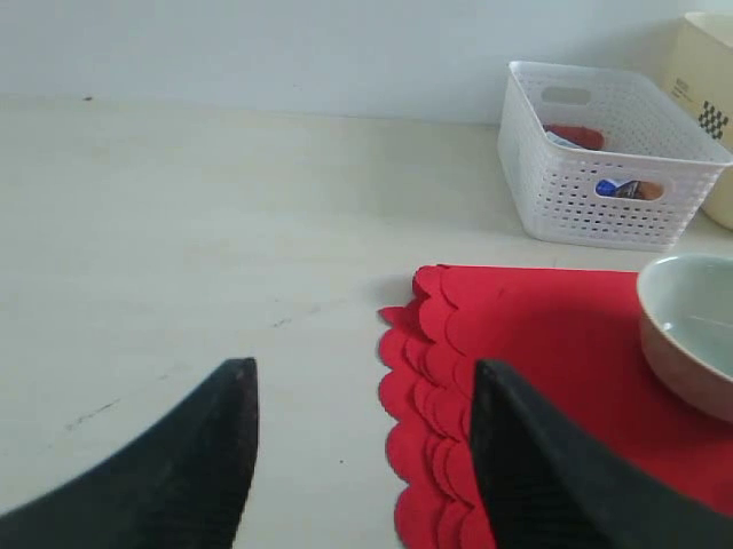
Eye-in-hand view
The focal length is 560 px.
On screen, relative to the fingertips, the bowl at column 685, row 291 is higher.
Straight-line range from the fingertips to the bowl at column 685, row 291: 13.3 inches.
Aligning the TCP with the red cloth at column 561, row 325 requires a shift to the right.
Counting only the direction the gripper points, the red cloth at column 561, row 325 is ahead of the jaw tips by 9.7 inches.
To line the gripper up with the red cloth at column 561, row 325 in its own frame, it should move 5.3 inches to the right and 4.5 inches down.
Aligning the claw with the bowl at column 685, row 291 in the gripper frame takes 8.4 inches to the right and 3.5 inches down.
